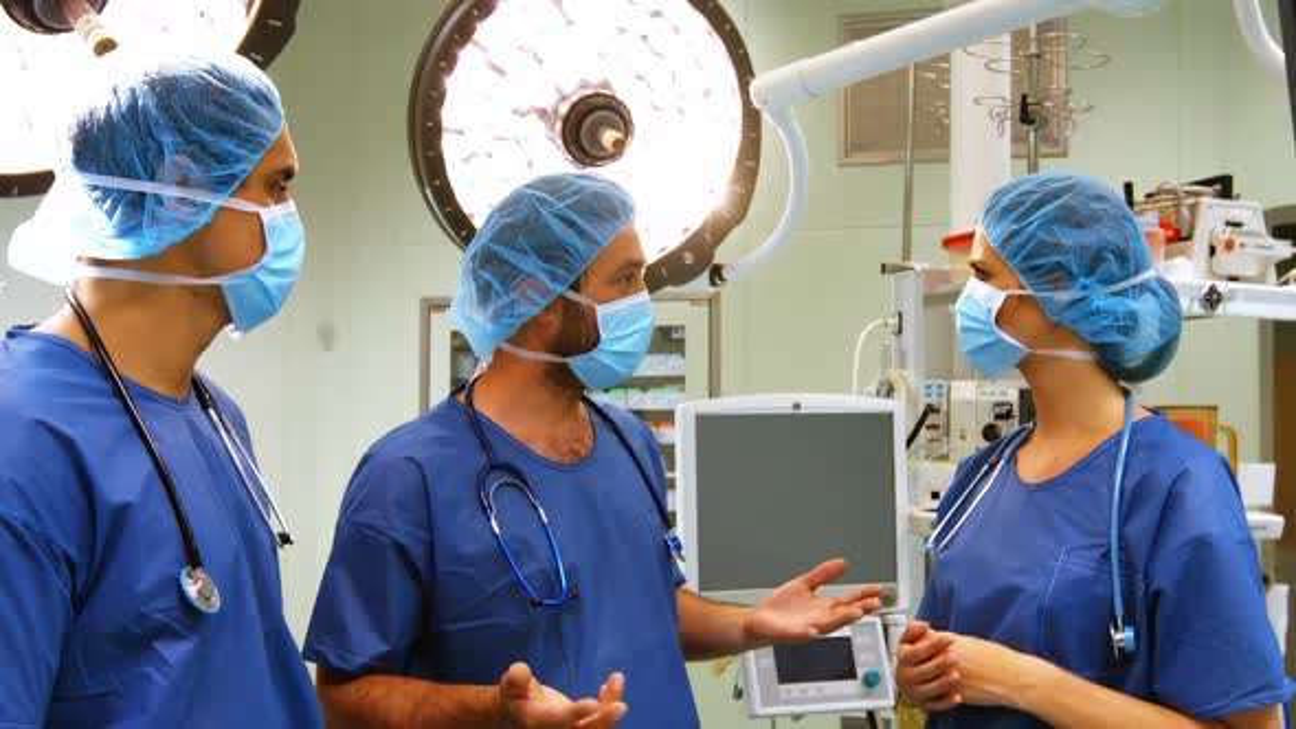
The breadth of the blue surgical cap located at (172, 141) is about 0.2 metres.
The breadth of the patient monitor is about 0.4 metres.
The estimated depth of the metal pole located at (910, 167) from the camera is 3.4 metres.
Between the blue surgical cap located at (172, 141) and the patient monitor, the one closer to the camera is the blue surgical cap.
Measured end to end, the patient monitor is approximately 0.5 metres.
